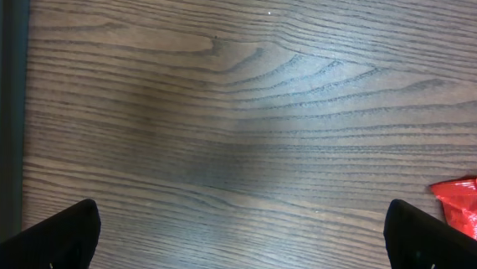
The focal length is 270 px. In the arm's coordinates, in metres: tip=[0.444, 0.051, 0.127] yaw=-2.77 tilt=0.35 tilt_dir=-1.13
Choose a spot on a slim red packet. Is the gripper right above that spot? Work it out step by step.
Slim red packet: at (472, 198)
Going straight down, the gripper lands at: (240, 142)
Gap right in the image ≈ 0.199 m
Gap up in the image ≈ -0.045 m
Image right, in the arm's axes = (cos(yaw), sin(yaw)) = (cos(-2.77), sin(-2.77)) = (-0.932, -0.363)
Image up, in the arm's axes = (-sin(yaw), cos(yaw)) = (0.363, -0.932)
Move = gap right × image right + gap up × image up = 0.199 × (-0.932, -0.363) + (-0.045) × (0.363, -0.932) = (-0.202, -0.030) m
New position = tip + move = (0.444, 0.051) + (-0.202, -0.030) = (0.242, 0.021) m
Length of the move = √((-0.202)² + (-0.030)²) = 0.204 m
Lined up (within 0.02 m)? 0.204 ≥ 0.02, so no
